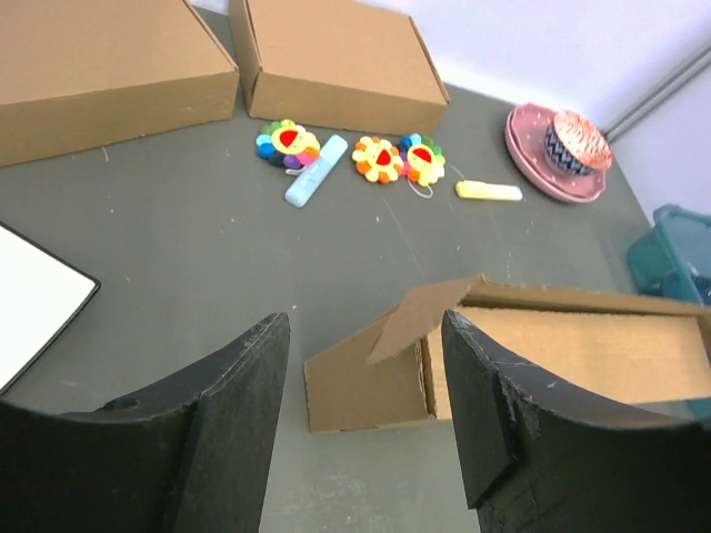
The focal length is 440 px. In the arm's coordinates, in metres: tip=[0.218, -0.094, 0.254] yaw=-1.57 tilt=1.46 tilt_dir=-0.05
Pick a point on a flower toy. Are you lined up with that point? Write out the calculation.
Flower toy: at (379, 161)
Spot straight below the gripper: (235, 446)
Offset right in the image ≈ 0.115 m
Offset up in the image ≈ 0.335 m
Image right, in the arm's axes = (cos(yaw), sin(yaw)) = (cos(-1.57), sin(-1.57)) = (0.001, -1.000)
Image up, in the arm's axes = (-sin(yaw), cos(yaw)) = (1.000, 0.001)
Move = offset right * image right + offset up * image up = 0.115 * (0.001, -1.000) + 0.335 * (1.000, 0.001) = (0.335, -0.115) m
Target = tip + move = (0.218, -0.094) + (0.335, -0.115) = (0.553, -0.209) m
Length of the move = sqrt(0.335^2 + (-0.115)^2) = 0.354 m
Lined up (within 0.02 m)? 0.354 >= 0.02, so no
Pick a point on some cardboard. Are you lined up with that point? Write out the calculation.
Cardboard: at (381, 378)
Spot straight below the gripper: (235, 446)
Offset right in the image ≈ 0.057 m
Offset up in the image ≈ 0.020 m
Image right, in the arm's axes = (cos(yaw), sin(yaw)) = (cos(-1.57), sin(-1.57)) = (0.001, -1.000)
Image up, in the arm's axes = (-sin(yaw), cos(yaw)) = (1.000, 0.001)
Move = offset right * image right + offset up * image up = 0.057 * (0.001, -1.000) + 0.020 * (1.000, 0.001) = (0.020, -0.057) m
Target = tip + move = (0.218, -0.094) + (0.020, -0.057) = (0.238, -0.151) m
Length of the move = sqrt(0.020^2 + (-0.057)^2) = 0.060 m
Lined up (within 0.02 m)? 0.060 >= 0.02, so no
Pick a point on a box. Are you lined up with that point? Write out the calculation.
Box: at (102, 72)
Spot straight below the gripper: (235, 446)
Offset right in the image ≈ -0.174 m
Offset up in the image ≈ 0.277 m
Image right, in the arm's axes = (cos(yaw), sin(yaw)) = (cos(-1.57), sin(-1.57)) = (0.001, -1.000)
Image up, in the arm's axes = (-sin(yaw), cos(yaw)) = (1.000, 0.001)
Move = offset right * image right + offset up * image up = -0.174 * (0.001, -1.000) + 0.277 * (1.000, 0.001) = (0.277, 0.174) m
Target = tip + move = (0.218, -0.094) + (0.277, 0.174) = (0.495, 0.080) m
Length of the move = sqrt(0.277^2 + 0.174^2) = 0.327 m
Lined up (within 0.02 m)? 0.327 >= 0.02, so no
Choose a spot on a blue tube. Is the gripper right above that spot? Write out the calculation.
Blue tube: at (304, 185)
Spot straight below the gripper: (235, 446)
Offset right in the image ≈ 0.027 m
Offset up in the image ≈ 0.264 m
Image right, in the arm's axes = (cos(yaw), sin(yaw)) = (cos(-1.57), sin(-1.57)) = (0.001, -1.000)
Image up, in the arm's axes = (-sin(yaw), cos(yaw)) = (1.000, 0.001)
Move = offset right * image right + offset up * image up = 0.027 * (0.001, -1.000) + 0.264 * (1.000, 0.001) = (0.264, -0.027) m
Target = tip + move = (0.218, -0.094) + (0.264, -0.027) = (0.482, -0.121) m
Length of the move = sqrt(0.264^2 + (-0.027)^2) = 0.265 m
Lined up (within 0.02 m)? 0.265 >= 0.02, so no
